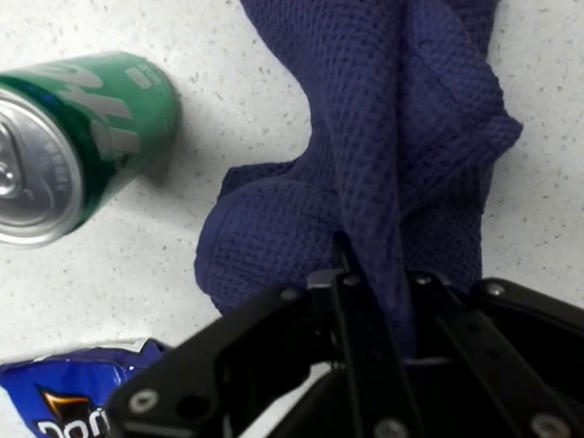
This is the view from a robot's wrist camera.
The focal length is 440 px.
From where the picture was taken, the green can at (x=124, y=115) is about 6.5 inches away.
A straight line from the green can at (x=124, y=115) to the spot at pixel (x=358, y=374) would be 5.1 inches long.
The distance of the towel at (x=362, y=121) from the spot at pixel (x=194, y=118) is about 4.9 inches.
